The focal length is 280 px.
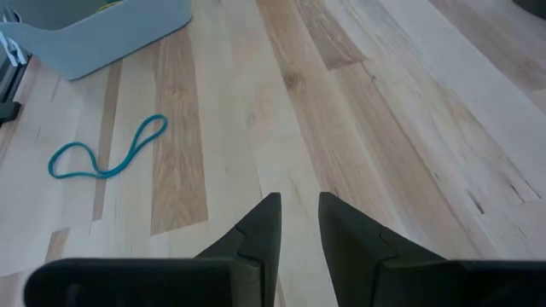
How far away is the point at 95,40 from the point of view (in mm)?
306

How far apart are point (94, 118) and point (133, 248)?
0.162 meters

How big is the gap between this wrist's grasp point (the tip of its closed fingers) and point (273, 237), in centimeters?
3.9

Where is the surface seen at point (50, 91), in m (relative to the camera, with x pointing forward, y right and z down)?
(0.329, -0.269, -0.077)

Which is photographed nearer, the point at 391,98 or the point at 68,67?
the point at 391,98

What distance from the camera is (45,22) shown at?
0.368 metres

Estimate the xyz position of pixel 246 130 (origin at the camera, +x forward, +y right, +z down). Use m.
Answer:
(0.246, -0.025, -0.022)

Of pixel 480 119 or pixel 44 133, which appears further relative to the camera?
pixel 44 133

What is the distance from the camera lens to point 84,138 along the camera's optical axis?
0.277 metres

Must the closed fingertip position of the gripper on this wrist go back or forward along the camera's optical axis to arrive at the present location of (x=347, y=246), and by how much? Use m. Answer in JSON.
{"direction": "back", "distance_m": 0.034}

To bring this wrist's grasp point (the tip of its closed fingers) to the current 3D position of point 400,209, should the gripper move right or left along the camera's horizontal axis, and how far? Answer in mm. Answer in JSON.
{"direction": "right", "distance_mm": 75}

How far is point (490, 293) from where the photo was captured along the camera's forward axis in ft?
0.119

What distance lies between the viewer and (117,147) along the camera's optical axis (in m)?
0.262

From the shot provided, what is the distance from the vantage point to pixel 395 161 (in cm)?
20.6

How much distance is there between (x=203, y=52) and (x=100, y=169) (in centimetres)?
16.5

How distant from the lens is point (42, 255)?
8.51 inches

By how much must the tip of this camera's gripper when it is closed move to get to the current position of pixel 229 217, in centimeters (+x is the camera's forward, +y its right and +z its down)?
(9.6, -4.4, 2.8)

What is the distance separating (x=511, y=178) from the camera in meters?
0.184

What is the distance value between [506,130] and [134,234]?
11.47 inches

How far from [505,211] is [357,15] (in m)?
0.235

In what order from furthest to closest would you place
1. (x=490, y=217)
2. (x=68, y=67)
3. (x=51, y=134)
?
1. (x=68, y=67)
2. (x=51, y=134)
3. (x=490, y=217)

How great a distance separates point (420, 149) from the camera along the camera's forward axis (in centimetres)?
20.7

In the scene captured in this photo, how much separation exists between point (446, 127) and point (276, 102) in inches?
5.54

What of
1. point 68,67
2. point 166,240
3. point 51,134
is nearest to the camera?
point 166,240

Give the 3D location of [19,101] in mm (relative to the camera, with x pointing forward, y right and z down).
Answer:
(330, -309, -66)

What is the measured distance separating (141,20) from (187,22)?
0.057m

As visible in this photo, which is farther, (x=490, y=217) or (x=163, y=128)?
(x=163, y=128)
